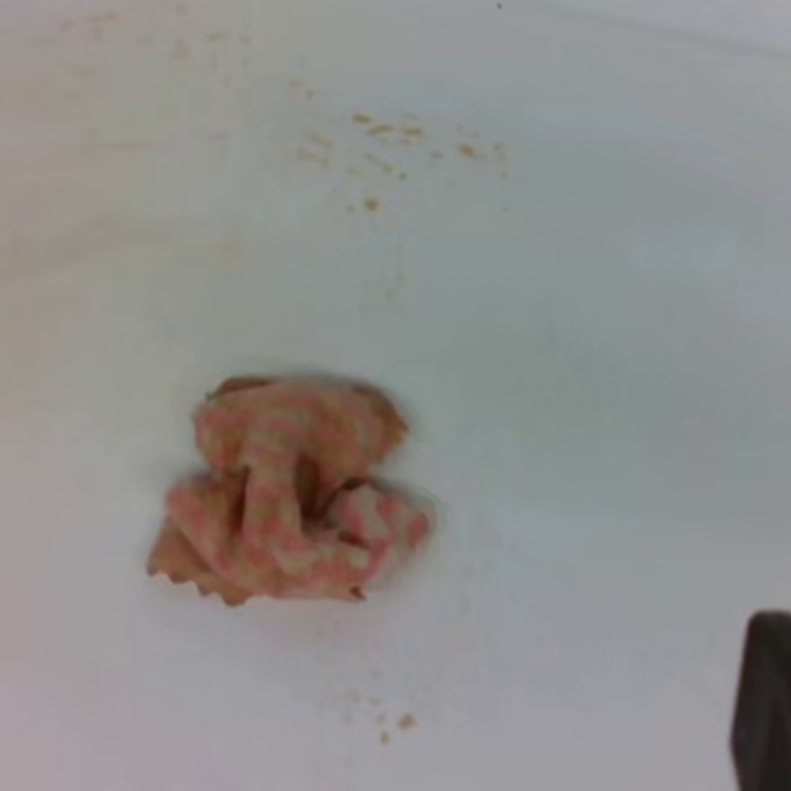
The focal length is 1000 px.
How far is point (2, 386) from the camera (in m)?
0.399
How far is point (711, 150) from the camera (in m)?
0.501
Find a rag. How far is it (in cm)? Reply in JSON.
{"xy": [289, 491], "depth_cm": 35.0}
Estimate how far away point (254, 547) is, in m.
0.348
